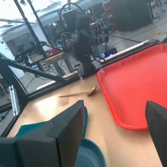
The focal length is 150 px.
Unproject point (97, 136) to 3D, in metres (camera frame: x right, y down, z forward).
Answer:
(0.035, 0.126, 0.359)

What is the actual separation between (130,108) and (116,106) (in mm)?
44

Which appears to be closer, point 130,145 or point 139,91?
point 130,145

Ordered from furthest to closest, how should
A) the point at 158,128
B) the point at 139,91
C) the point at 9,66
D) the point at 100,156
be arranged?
the point at 9,66, the point at 139,91, the point at 100,156, the point at 158,128

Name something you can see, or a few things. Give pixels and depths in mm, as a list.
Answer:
- tray [158, 79]: 456 mm

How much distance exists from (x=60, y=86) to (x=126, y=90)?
1.295 ft

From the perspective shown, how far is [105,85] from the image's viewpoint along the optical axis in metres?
0.583

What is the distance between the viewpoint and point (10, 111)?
2.482ft

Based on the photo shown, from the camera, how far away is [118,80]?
0.574 m

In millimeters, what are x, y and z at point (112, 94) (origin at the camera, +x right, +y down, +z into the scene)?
(99, 37, 500)

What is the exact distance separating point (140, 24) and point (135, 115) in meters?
4.861

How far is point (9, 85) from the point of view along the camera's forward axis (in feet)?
2.493

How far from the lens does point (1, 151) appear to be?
37mm

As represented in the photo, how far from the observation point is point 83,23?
1.904 ft

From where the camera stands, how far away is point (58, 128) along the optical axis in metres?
0.067

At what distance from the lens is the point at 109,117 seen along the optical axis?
1.317ft

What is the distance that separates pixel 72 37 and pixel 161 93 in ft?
1.208
